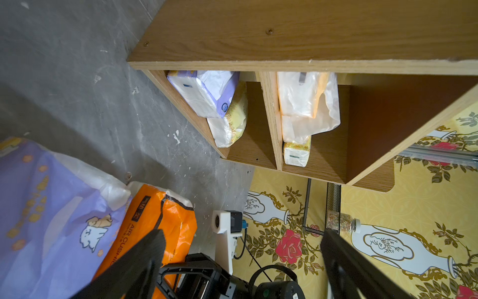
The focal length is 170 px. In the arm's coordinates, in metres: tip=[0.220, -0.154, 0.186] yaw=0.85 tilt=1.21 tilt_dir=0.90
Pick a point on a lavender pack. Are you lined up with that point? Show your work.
Lavender pack: pixel (51, 207)
Where the gripper would land, going straight down: (87, 184)
Error right in the picture ≈ -0.026 m
Error up in the picture ≈ 0.001 m
Picture right, in the arm's axes = (cos(yaw), sin(yaw)) = (cos(0.85), sin(0.85)) = (0.660, 0.751)
Picture up, in the arm's axes = (-sin(yaw), cos(yaw)) = (-0.751, 0.660)
Move = error right * picture right + error up * picture up = -0.026 * (0.660, 0.751) + 0.001 * (-0.751, 0.660) = (-0.018, -0.019) m
New position = tip + move = (0.220, -0.154) + (-0.018, -0.019) = (0.202, -0.173) m
Distance to move = sqrt((-0.018)^2 + (-0.019)^2) = 0.026 m
Lined up (within 0.02 m)? 0.026 >= 0.02, so no
